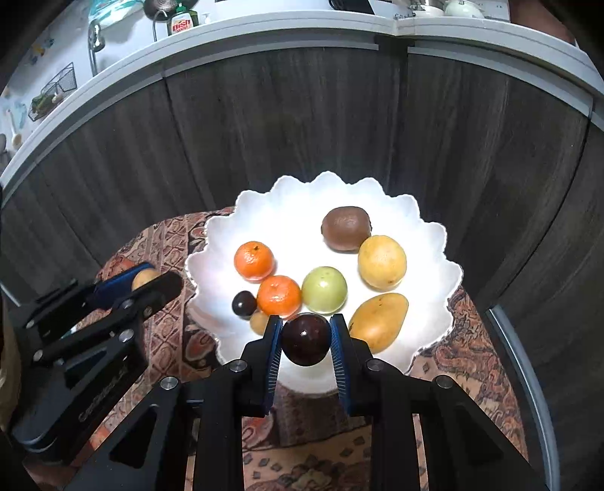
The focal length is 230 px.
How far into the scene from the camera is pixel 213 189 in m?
0.450

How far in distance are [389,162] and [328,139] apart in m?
0.167

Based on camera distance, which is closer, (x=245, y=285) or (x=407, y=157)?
(x=245, y=285)

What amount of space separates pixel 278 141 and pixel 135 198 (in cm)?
33.5

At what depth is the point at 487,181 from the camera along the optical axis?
0.240 metres

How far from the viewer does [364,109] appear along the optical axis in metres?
0.391

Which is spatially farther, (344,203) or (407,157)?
(407,157)

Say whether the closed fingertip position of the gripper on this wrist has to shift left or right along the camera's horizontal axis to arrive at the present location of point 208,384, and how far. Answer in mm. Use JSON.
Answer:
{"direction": "left", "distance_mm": 33}

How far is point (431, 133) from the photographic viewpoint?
0.323m

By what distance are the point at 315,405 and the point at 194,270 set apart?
18.1cm

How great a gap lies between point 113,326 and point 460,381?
0.278m

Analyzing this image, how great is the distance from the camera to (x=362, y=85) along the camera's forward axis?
0.352 meters

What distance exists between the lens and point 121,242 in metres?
0.462

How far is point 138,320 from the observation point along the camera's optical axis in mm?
88

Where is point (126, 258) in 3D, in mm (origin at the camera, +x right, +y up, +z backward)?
(-322, 3, -329)

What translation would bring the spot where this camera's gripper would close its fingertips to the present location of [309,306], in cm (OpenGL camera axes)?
(0.3, -0.9, -10.0)

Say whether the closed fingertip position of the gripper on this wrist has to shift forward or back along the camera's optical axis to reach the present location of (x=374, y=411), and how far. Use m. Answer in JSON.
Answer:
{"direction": "back", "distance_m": 0.068}

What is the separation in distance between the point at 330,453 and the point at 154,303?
18.7 cm

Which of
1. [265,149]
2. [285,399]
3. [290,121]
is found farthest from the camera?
[265,149]

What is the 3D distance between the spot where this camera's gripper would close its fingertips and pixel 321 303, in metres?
0.094

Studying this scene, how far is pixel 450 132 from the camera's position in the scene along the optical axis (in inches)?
10.90

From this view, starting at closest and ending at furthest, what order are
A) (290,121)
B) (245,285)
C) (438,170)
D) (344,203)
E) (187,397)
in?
(187,397) < (245,285) < (344,203) < (438,170) < (290,121)

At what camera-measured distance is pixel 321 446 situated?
0.159 metres

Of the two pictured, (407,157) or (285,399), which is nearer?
(285,399)

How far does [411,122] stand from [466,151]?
0.503ft

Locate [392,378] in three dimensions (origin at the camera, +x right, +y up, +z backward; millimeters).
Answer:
(29, -40, -67)

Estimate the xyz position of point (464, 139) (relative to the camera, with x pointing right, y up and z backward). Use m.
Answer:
(0.238, 0.180, -0.254)
